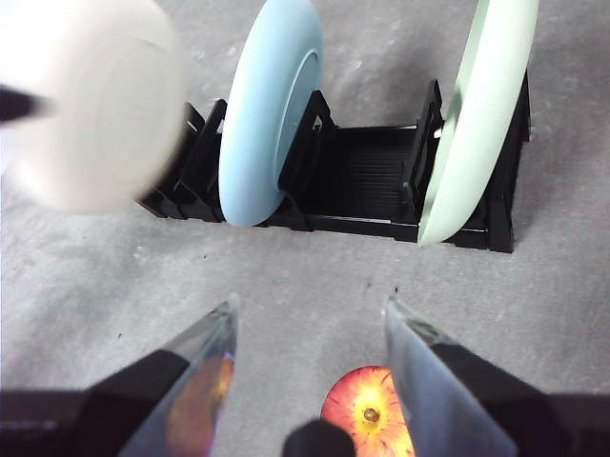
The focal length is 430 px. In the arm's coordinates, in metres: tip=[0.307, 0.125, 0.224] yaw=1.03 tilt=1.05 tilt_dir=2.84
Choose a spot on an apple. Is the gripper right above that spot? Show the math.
Apple: pixel (360, 405)
Where the gripper would land: (429, 436)
Error right in the picture ~ -0.031 m
Error up in the picture ~ 0.011 m
Picture right, in the arm's axes = (cos(yaw), sin(yaw)) = (cos(1.03), sin(1.03)) = (0.515, 0.857)
Picture up, in the arm's axes = (-sin(yaw), cos(yaw)) = (-0.857, 0.515)
Move = error right * picture right + error up * picture up = -0.031 * (0.515, 0.857) + 0.011 * (-0.857, 0.515) = (-0.025, -0.021) m
Goal = tip + move = (0.307, 0.125) + (-0.025, -0.021) = (0.282, 0.104) m
Distance to move = sqrt((-0.025)**2 + (-0.021)**2) = 0.033 m
Lined up (within 0.02 m)? 0.033 >= 0.02, so no
